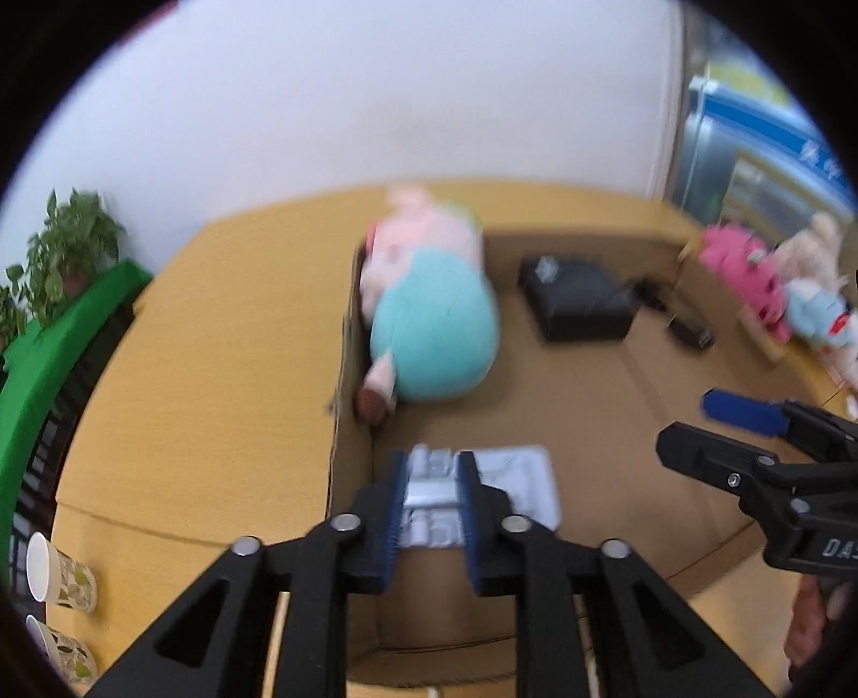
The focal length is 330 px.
(1) To tow the black case at (576, 301) closer to the centre of the photo, which side of it should the rope be tied to, right or left?
Solution: Left.
(2) If this photo were cropped to just its left half, would most of the cardboard box at (597, 403) survive the crop?
Solution: No.
